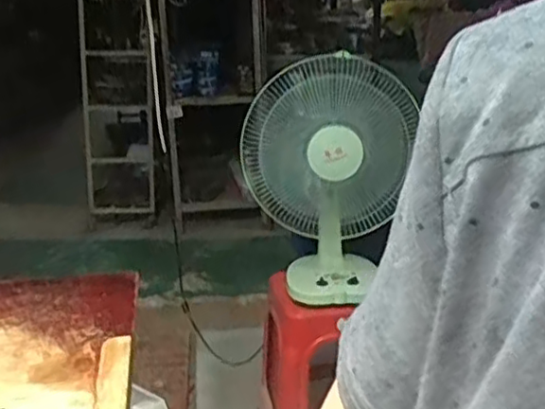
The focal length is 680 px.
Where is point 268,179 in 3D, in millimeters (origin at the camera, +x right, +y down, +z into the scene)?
(-10, -57, 1550)

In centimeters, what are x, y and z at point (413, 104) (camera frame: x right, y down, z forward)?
(30.8, -21.9, 150.0)

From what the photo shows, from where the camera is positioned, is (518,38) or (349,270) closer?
(518,38)

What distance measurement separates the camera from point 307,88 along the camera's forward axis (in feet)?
4.74

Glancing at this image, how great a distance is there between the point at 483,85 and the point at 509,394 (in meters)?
0.11

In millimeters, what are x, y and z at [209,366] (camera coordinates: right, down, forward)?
(-198, 511, 2138)

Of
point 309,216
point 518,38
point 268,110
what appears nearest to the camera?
point 518,38

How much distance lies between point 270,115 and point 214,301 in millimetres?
1290

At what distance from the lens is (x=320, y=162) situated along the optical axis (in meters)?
1.46

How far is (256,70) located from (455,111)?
245.6cm

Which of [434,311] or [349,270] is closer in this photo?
[434,311]

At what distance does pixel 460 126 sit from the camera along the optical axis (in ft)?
0.84

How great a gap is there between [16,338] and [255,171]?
821mm

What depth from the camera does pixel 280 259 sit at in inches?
114.51

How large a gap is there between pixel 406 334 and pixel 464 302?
43 mm

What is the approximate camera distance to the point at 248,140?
1499 mm

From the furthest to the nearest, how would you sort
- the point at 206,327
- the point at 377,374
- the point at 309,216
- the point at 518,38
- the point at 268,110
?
the point at 206,327 → the point at 309,216 → the point at 268,110 → the point at 377,374 → the point at 518,38

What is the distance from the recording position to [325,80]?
4.750 feet

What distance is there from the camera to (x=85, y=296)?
905mm

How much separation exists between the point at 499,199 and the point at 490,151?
17 millimetres

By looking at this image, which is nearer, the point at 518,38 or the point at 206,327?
the point at 518,38

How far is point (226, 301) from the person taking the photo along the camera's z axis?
2646 mm

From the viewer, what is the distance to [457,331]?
264 millimetres
